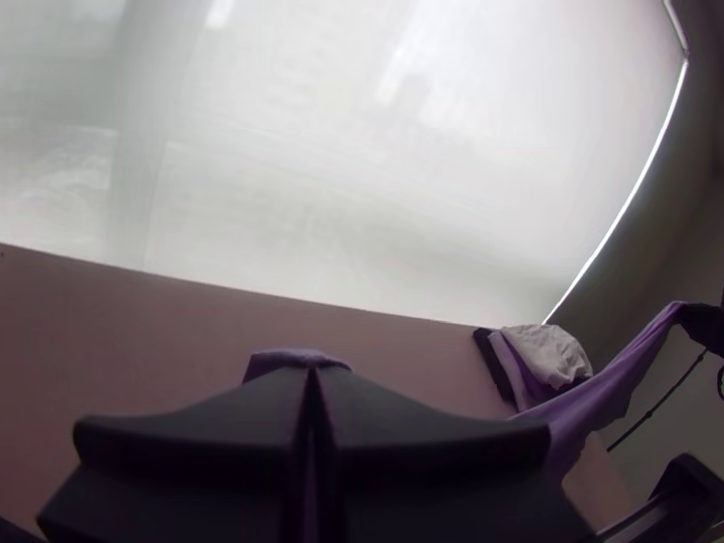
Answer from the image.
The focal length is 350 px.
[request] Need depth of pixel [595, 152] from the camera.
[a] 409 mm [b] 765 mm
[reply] [b]
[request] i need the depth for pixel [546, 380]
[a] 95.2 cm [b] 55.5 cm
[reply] [b]
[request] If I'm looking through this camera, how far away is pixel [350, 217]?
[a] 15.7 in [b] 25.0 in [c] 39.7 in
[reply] [b]
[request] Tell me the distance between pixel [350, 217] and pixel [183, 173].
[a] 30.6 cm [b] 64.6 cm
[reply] [a]
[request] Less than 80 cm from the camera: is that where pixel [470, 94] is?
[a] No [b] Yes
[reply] [b]
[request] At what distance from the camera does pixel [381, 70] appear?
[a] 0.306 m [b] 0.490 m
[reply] [b]
